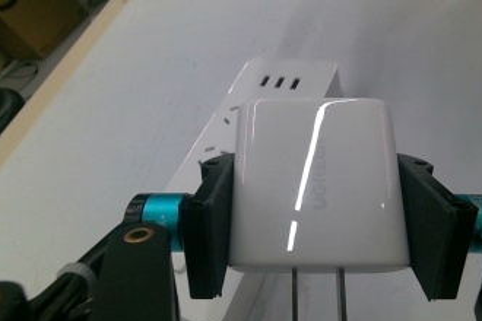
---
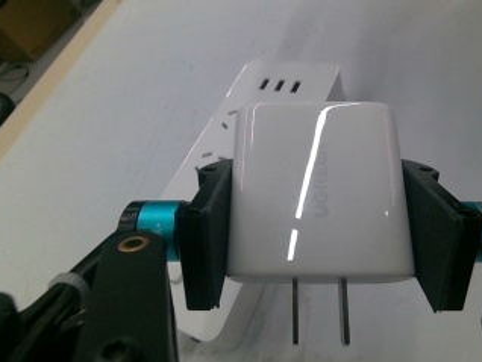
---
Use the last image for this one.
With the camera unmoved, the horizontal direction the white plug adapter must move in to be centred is left.
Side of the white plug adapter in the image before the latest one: right.
